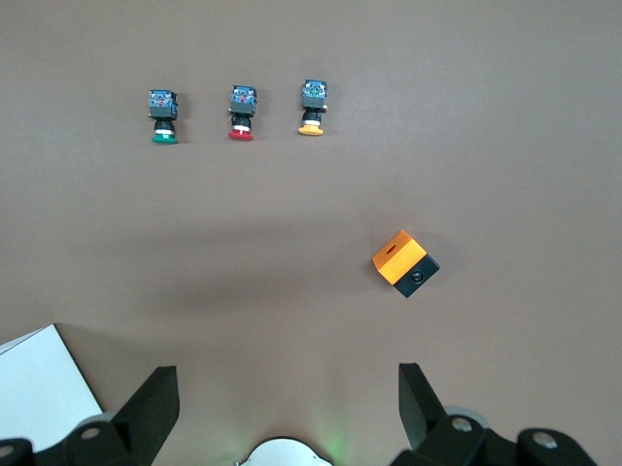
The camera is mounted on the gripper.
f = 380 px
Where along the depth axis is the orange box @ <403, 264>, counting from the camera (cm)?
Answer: Looks like 56.9 cm.
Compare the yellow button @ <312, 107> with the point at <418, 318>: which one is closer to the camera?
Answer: Should be the yellow button @ <312, 107>.
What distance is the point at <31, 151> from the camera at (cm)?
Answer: Roughly 62.1 cm from the viewpoint.
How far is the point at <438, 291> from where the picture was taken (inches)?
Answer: The point at <438, 291> sits about 25.8 in away.
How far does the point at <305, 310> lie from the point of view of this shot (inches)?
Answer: 26.3 in, roughly.
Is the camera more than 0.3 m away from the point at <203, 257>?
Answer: yep
